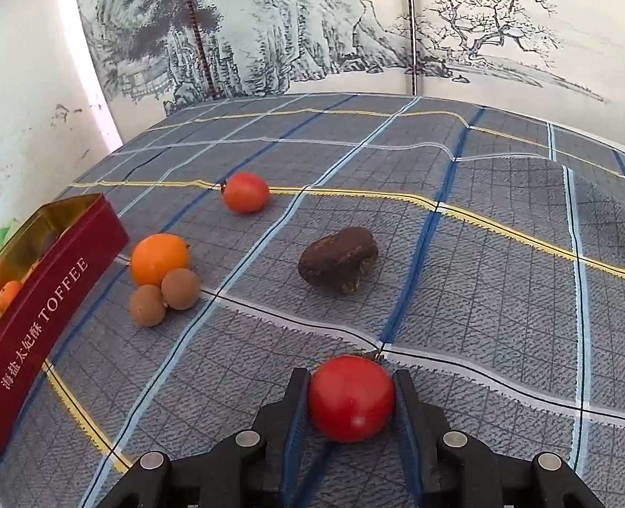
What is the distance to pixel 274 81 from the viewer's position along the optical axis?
0.668 m

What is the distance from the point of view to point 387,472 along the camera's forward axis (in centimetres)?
9.7

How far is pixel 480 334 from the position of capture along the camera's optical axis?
5.25 inches

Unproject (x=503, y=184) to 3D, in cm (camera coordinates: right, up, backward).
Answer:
(15.3, 6.2, -22.6)

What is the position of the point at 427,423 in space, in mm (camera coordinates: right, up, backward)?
(32, -48, -79)

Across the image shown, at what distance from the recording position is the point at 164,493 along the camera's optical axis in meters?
0.054

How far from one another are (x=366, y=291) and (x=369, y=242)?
0.028m

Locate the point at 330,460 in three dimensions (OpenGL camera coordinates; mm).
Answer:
(5, -78, -105)

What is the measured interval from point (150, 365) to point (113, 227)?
149mm

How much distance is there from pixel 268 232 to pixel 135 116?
38.11 inches

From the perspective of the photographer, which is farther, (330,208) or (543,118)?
(543,118)

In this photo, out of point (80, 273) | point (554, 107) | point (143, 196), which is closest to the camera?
point (80, 273)

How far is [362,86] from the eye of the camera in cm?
60.6

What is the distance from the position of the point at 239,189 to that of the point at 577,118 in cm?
59.8

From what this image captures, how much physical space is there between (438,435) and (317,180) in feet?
0.751

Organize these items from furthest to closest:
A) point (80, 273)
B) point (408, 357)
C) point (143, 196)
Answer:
point (143, 196)
point (80, 273)
point (408, 357)

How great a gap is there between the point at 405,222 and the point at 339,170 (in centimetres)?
10.0

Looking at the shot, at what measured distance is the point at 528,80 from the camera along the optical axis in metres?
0.426

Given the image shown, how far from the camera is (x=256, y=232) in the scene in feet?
0.744

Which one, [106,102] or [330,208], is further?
[106,102]

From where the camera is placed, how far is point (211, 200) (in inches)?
10.98

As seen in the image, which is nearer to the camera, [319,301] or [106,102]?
[319,301]

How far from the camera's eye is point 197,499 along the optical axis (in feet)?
0.196
